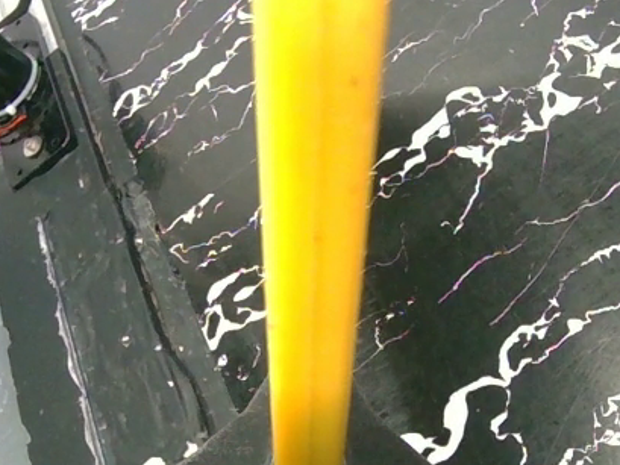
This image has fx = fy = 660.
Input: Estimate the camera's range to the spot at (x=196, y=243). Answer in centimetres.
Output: 43.4 centimetres
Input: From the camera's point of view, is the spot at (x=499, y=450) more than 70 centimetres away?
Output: No
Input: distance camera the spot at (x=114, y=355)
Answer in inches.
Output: 16.8 inches
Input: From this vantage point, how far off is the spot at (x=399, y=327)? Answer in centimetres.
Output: 34.3 centimetres
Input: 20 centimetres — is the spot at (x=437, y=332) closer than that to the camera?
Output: No
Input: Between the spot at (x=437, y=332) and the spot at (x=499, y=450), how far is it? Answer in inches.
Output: 2.6 inches
